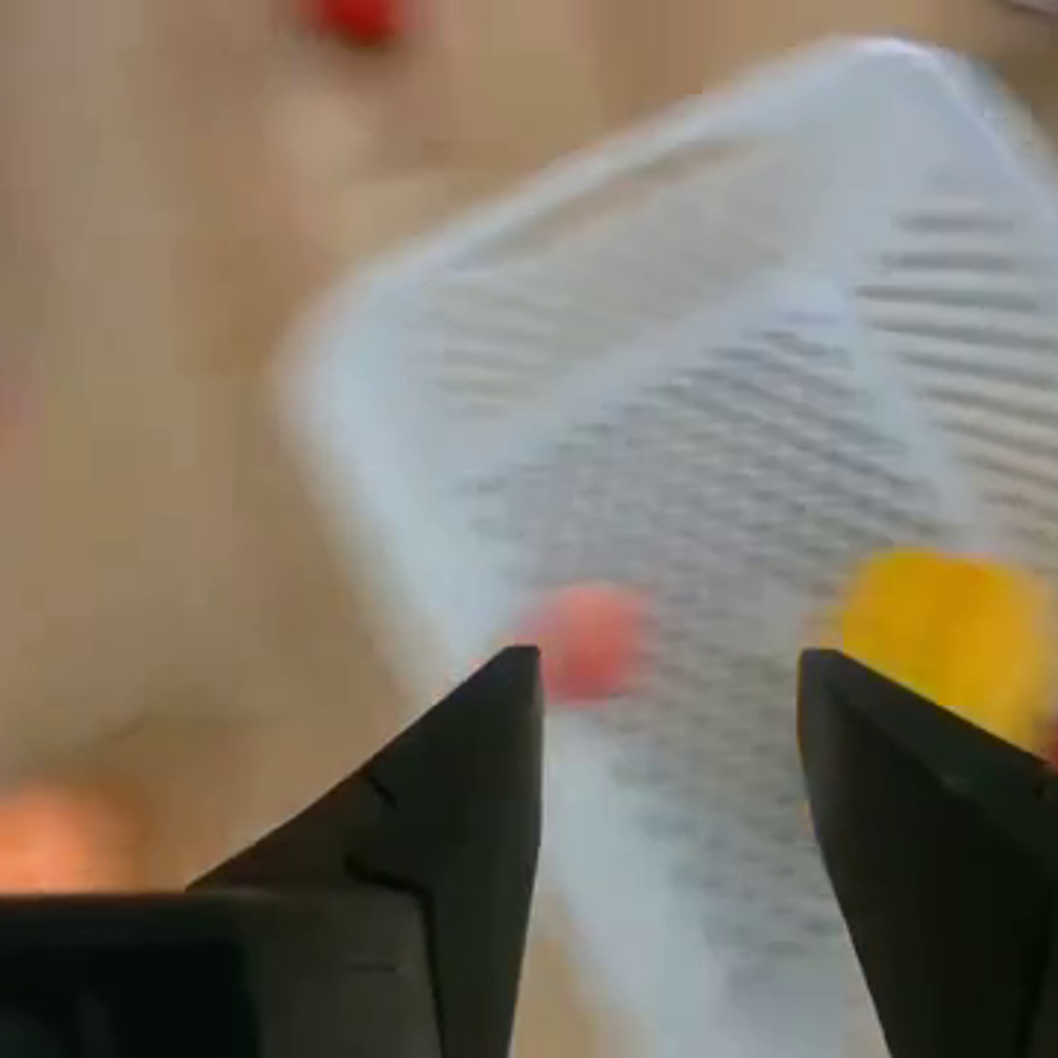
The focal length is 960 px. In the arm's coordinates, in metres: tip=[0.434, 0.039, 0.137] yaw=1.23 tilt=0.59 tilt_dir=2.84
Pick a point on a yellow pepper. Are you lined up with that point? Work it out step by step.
Yellow pepper: pixel (947, 633)
Where the gripper would land: (661, 722)
Offset right in the picture ≈ 0.065 m
Offset up in the picture ≈ 0.020 m
Picture right, in the arm's axes = (cos(yaw), sin(yaw)) = (cos(1.23), sin(1.23)) = (0.334, 0.942)
Picture up, in the arm's axes = (-sin(yaw), cos(yaw)) = (-0.942, 0.334)
Move = offset right * picture right + offset up * picture up = 0.065 * (0.334, 0.942) + 0.020 * (-0.942, 0.334) = (0.003, 0.068) m
New position = tip + move = (0.434, 0.039) + (0.003, 0.068) = (0.437, 0.107) m
Distance to move = sqrt(0.003^2 + 0.068^2) = 0.068 m
Lined up (within 0.02 m)? 0.068 >= 0.02, so no
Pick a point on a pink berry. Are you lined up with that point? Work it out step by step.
Pink berry: pixel (595, 636)
Where the gripper would land: (661, 722)
Offset right in the picture ≈ -0.017 m
Offset up in the picture ≈ 0.021 m
Picture right, in the arm's axes = (cos(yaw), sin(yaw)) = (cos(1.23), sin(1.23)) = (0.334, 0.942)
Picture up, in the arm's axes = (-sin(yaw), cos(yaw)) = (-0.942, 0.334)
Move = offset right * picture right + offset up * picture up = -0.017 * (0.334, 0.942) + 0.021 * (-0.942, 0.334) = (-0.025, -0.009) m
New position = tip + move = (0.434, 0.039) + (-0.025, -0.009) = (0.409, 0.030) m
Distance to move = sqrt((-0.025)^2 + (-0.009)^2) = 0.027 m
Lined up (within 0.02 m)? 0.027 >= 0.02, so no
